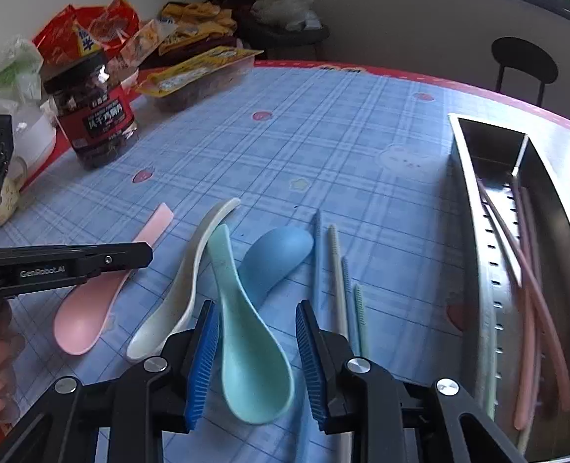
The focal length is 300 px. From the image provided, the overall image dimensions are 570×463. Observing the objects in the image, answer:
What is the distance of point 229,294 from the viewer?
173 mm

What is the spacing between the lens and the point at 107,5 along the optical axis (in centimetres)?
59.7

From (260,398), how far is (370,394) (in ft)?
0.261

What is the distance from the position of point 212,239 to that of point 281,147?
14.4cm

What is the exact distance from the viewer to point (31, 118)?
0.352 m

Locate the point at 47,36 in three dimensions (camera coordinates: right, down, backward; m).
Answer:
(-0.581, -0.498, -0.463)

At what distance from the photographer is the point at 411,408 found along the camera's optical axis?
6.9cm

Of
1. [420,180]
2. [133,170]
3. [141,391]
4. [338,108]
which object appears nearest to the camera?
[141,391]

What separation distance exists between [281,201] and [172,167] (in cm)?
13.8

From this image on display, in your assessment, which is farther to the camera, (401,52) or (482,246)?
(401,52)

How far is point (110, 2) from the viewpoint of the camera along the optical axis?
602 millimetres

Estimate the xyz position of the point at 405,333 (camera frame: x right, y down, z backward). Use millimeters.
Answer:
(71, 59, -161)

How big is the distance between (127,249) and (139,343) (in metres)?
0.066

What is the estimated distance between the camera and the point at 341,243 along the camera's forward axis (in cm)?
21.3

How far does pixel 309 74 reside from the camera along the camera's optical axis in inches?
17.48

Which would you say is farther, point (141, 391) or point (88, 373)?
point (88, 373)

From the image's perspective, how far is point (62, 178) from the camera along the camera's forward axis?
13.31 inches

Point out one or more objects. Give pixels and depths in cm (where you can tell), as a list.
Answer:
- black chair [523, 64]
- blue spoon [277, 256]: 19.3 cm
- steel tray [465, 217]: 19.6 cm
- teal spoon [252, 371]: 14.4 cm
- red label [95, 120]: 29.6 cm
- cream spoon [177, 296]: 18.3 cm
